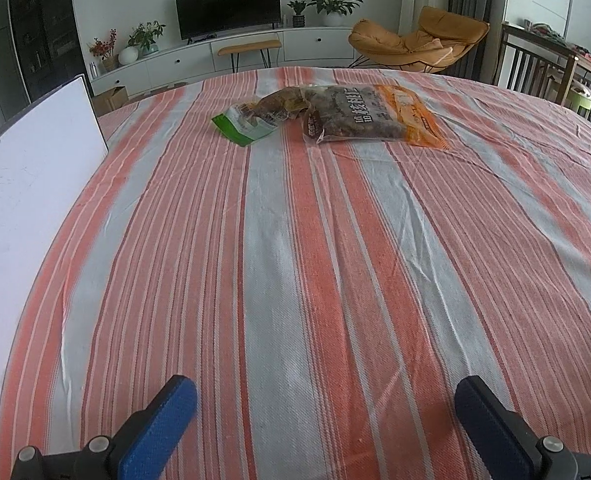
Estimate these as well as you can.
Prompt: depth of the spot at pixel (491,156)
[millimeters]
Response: 254 mm

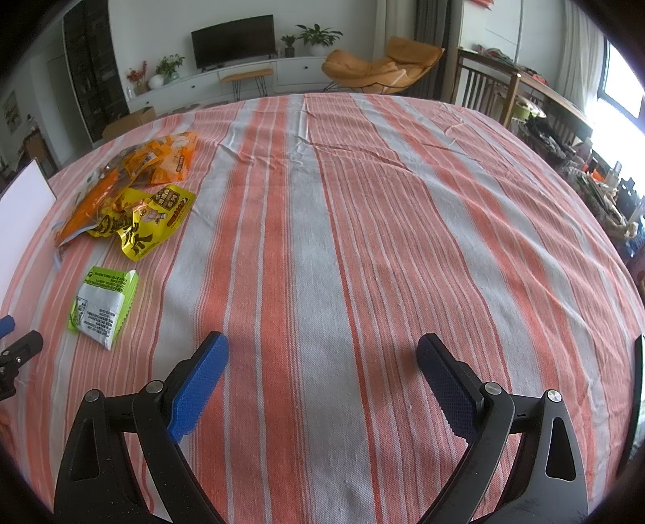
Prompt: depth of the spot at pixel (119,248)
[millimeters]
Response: 193 mm

